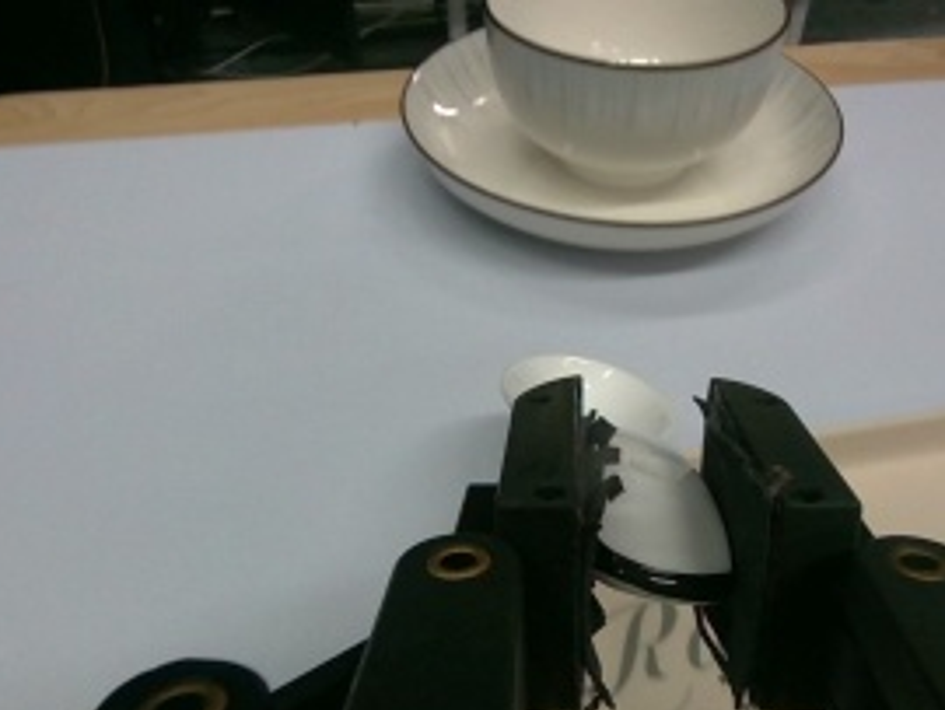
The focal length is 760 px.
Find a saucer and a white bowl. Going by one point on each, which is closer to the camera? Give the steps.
Saucer: at (761, 173), depth ≈ 31.6 cm
White bowl: at (631, 78), depth ≈ 24.5 cm
Comparison: 24.5 < 31.6
Closer: white bowl
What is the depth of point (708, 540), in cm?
9.4
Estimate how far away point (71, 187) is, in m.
0.32
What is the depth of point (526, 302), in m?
0.28
